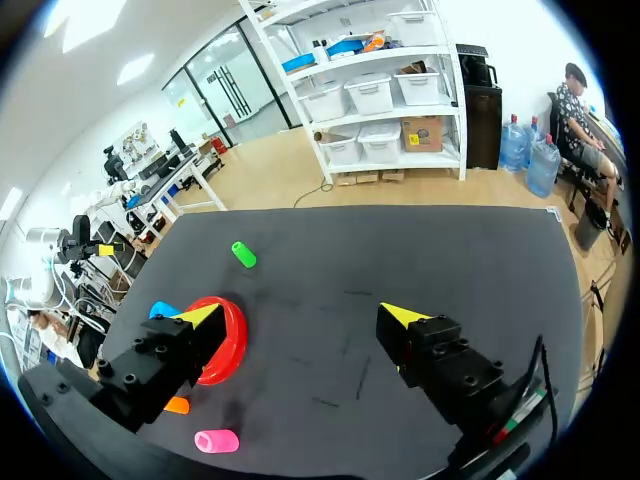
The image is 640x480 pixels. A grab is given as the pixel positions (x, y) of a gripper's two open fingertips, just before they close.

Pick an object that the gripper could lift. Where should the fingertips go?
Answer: [[237, 264], [254, 248]]

